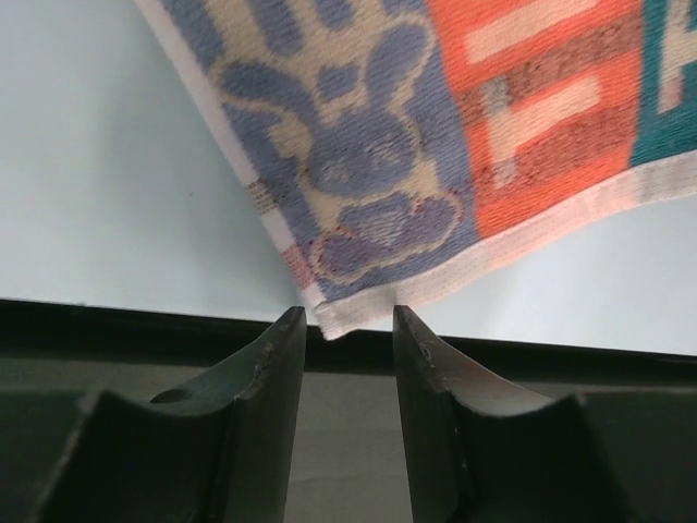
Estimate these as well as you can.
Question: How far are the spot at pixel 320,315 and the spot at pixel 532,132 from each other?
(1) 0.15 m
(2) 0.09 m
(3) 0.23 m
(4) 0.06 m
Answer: (2)

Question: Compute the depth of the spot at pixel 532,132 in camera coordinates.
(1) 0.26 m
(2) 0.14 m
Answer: (2)

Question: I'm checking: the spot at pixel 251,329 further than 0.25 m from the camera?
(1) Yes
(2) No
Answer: (2)

